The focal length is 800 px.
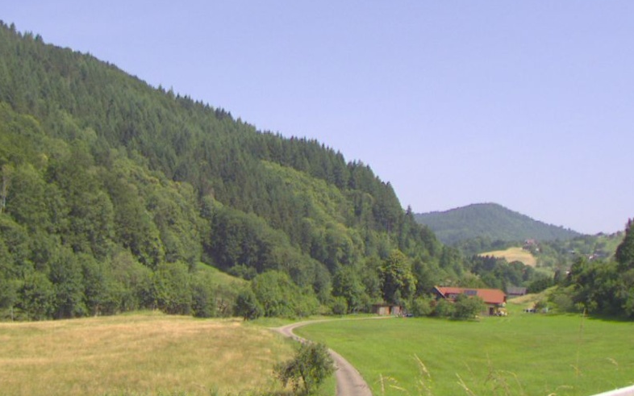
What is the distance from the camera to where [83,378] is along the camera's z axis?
60.9m

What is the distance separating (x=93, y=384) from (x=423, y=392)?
88.9 feet

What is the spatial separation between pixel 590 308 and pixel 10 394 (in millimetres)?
53031

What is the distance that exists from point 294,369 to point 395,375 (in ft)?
62.0

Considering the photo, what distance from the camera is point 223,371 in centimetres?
7577

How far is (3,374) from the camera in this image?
5748 cm

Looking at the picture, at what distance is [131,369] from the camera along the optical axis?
68957 millimetres

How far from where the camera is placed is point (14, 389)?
2082 inches

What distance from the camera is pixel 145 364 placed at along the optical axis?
73149 millimetres

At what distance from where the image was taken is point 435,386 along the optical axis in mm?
71628

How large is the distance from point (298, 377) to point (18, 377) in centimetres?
2202

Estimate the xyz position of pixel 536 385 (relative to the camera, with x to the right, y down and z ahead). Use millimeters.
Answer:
(16813, 14312, 66630)

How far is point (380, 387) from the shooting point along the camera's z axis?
2786 inches

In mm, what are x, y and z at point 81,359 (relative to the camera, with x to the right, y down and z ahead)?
(-21990, 14565, 72222)

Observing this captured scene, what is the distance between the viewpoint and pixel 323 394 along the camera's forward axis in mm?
65151

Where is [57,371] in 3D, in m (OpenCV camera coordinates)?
(-21.35, 13.81, 63.26)

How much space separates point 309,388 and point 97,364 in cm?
1933
